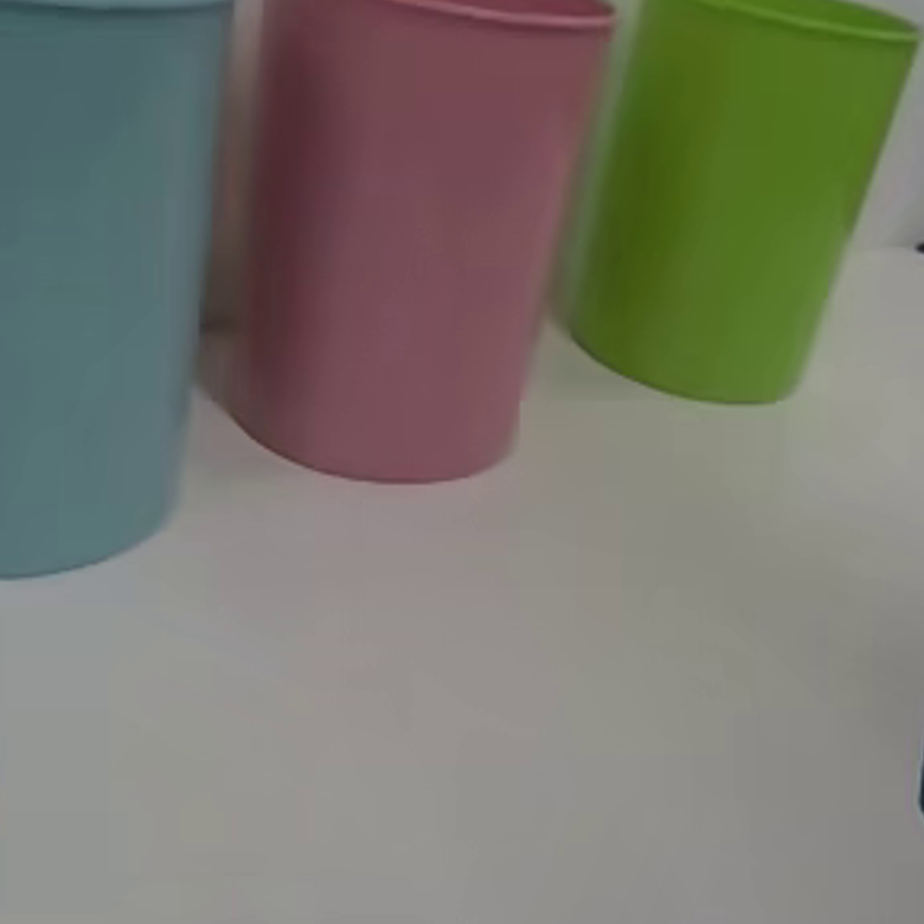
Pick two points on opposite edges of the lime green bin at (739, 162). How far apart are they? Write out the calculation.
Physical span ≈ 14.6 cm
Edges: (607, 161), (854, 218)
Apparent span = √((854 - 607)² + (218 - 161)²) = 253 px
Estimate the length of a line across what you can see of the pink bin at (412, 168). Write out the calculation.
Physical span ≈ 14.0 cm
Edges: (251, 192), (552, 238)
Apparent span = √((552 - 251)² + (238 - 192)²) = 304 px
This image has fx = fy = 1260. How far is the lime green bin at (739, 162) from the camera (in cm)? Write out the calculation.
Distance = focal length × physical span / apparent span = 1260 × 14.6 / 253 = 72.7 cm
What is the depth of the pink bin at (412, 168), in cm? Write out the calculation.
Distance = focal length × physical span / apparent span = 1260 × 14.0 / 304 = 58.0 cm
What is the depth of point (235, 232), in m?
0.67
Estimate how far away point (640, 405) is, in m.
0.73
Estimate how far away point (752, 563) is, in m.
0.60
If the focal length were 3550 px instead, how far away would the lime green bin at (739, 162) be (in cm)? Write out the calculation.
Distance = focal length × physical span / apparent span = 3550 × 14.6 / 253 = 204.9 cm
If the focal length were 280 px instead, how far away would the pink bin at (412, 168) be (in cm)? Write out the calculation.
Distance = focal length × physical span / apparent span = 280 × 14.0 / 304 = 12.9 cm
